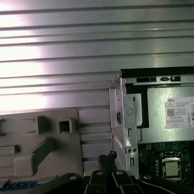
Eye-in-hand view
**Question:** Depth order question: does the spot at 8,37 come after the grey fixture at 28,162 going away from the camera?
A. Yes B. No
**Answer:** A.

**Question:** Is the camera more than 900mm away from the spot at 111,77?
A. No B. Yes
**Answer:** A.

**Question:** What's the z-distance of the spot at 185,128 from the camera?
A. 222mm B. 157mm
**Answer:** A.

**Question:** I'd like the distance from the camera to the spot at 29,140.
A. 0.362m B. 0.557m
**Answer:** A.

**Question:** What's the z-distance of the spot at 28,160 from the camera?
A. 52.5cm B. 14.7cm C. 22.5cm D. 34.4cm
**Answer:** C.

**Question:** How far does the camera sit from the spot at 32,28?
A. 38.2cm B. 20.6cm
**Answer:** A.

